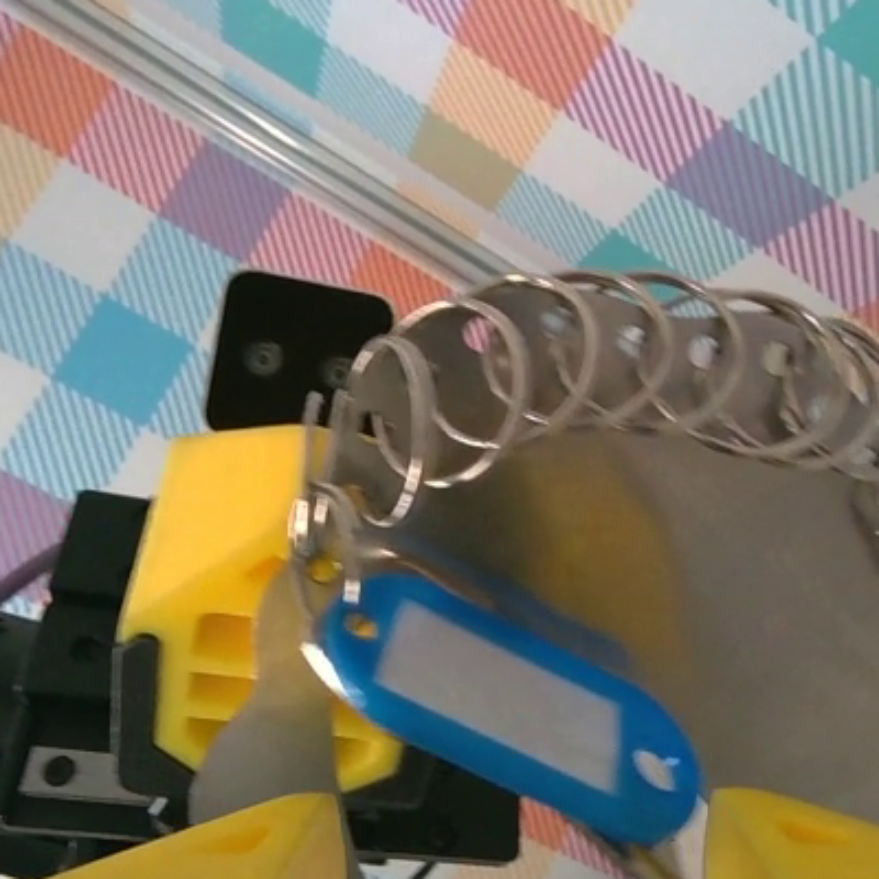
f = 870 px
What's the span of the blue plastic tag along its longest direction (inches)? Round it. 2
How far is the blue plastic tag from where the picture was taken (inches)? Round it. 4
